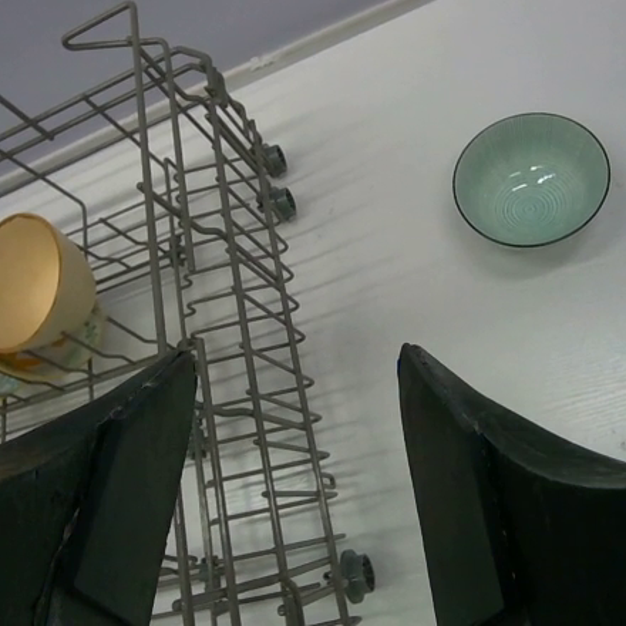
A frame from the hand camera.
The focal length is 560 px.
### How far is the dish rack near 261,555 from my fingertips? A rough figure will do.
~35 cm.

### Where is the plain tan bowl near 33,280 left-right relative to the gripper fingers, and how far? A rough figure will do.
23 cm left.

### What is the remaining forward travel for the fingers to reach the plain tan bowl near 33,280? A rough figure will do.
~22 cm.

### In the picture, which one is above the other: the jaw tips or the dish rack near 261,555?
The jaw tips.

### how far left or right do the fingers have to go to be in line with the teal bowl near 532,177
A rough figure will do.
19 cm right.

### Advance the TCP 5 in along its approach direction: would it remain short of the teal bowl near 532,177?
Yes.

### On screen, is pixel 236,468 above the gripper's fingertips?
No.

